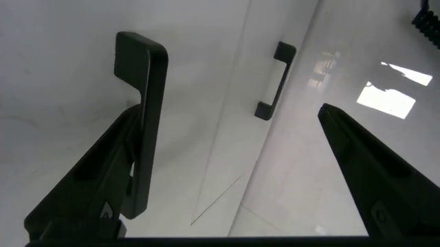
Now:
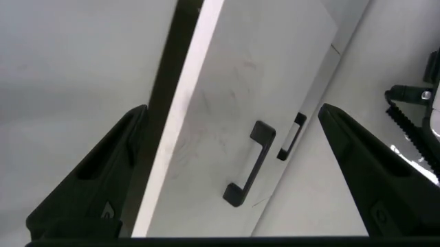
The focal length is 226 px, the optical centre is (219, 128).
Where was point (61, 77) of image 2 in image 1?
out of view
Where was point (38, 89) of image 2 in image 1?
out of view
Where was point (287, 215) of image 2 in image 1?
[272, 174]
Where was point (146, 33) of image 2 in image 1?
out of view
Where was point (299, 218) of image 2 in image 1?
[287, 176]
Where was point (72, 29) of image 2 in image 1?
out of view
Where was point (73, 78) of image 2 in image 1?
out of view
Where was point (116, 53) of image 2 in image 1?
out of view
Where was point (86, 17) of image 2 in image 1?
out of view
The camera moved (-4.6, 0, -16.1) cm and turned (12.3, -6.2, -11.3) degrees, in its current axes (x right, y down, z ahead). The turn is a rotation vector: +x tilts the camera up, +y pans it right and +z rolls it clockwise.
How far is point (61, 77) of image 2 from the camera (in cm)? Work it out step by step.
Match in image 1: out of view, so can't triangulate
Depth ~ 12.4 cm
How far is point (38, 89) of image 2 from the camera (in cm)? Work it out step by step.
Match in image 1: out of view, so can't triangulate
Depth ~ 11.9 cm
